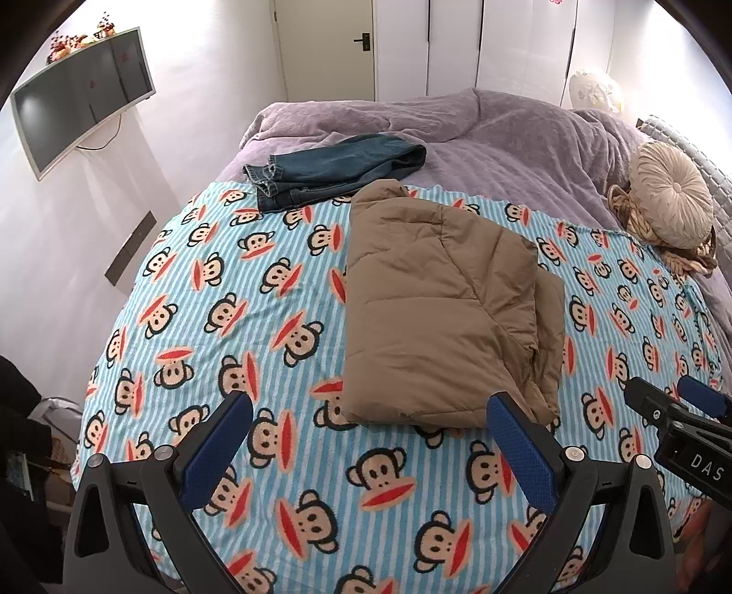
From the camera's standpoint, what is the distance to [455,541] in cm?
24.0

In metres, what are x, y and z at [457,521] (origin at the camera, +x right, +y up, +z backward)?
(0.107, -0.250, -0.258)

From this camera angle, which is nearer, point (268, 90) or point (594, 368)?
point (594, 368)

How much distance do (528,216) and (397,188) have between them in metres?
0.40

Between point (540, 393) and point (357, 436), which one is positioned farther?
point (357, 436)

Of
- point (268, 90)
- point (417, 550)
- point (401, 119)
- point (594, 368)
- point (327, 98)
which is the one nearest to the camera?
point (417, 550)

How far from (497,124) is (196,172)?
5.418 feet

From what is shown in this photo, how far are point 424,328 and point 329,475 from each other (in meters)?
0.21

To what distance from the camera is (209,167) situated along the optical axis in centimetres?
147.2

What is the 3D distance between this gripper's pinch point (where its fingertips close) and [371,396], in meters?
0.16

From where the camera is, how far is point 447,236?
0.35 m

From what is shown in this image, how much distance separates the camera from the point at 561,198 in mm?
666

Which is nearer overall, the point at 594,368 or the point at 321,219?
the point at 594,368

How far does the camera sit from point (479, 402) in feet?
0.85

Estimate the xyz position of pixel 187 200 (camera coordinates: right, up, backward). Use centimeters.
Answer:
(-108.3, 67.3, -135.1)

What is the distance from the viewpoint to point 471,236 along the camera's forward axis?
34.2 centimetres

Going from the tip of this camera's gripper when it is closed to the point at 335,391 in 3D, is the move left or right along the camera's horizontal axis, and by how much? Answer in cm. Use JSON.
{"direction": "left", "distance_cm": 4.3}

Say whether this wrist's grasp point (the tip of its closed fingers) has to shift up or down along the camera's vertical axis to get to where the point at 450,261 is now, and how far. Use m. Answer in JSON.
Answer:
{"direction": "up", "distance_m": 0.097}

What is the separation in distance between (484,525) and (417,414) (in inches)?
7.28

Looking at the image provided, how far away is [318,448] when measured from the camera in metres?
0.32

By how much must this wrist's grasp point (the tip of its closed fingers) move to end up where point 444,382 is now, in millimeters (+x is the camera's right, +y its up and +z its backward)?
(76, -34, -137)

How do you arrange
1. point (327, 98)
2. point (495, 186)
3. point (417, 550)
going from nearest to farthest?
1. point (417, 550)
2. point (495, 186)
3. point (327, 98)

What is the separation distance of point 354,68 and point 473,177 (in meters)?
2.10

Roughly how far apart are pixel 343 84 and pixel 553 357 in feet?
8.92

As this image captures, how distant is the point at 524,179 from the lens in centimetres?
69.8

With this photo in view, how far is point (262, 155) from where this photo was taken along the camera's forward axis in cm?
75.0

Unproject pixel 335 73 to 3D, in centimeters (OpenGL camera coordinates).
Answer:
(-29.6, 215.2, -186.5)
